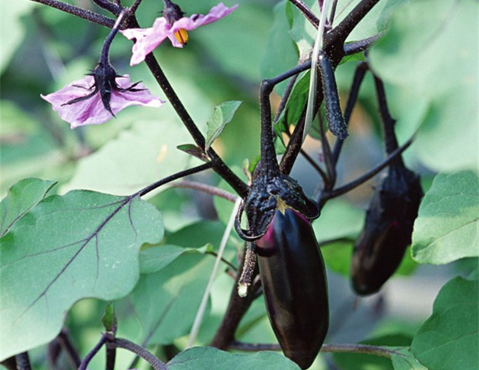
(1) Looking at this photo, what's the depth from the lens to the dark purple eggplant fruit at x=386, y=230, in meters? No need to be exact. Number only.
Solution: 0.75
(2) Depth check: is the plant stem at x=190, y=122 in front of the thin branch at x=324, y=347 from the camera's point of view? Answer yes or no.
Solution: yes
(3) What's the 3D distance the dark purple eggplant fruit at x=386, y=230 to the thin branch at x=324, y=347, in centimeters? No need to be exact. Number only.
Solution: 10
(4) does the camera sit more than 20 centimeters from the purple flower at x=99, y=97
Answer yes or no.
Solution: yes
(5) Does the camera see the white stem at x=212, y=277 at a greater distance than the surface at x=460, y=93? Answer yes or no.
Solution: yes
